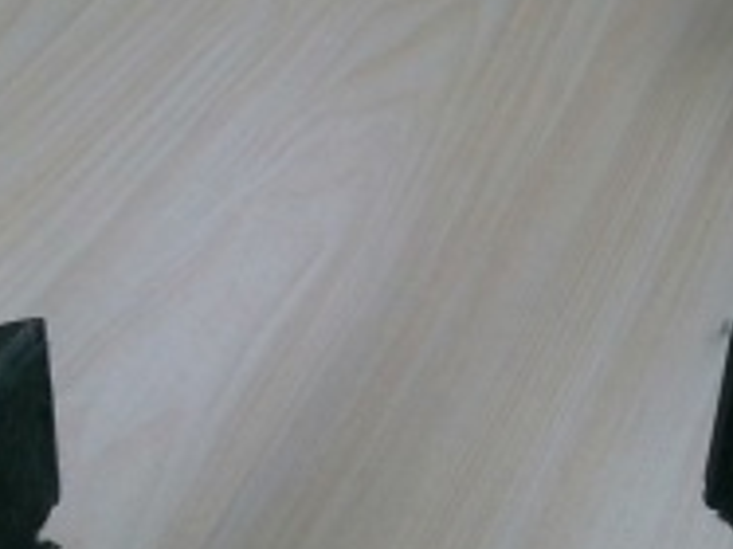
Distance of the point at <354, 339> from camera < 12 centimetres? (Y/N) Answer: N
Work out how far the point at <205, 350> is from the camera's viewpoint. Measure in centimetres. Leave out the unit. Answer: 24.3
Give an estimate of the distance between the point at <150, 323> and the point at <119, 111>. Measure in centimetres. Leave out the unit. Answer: 8.1
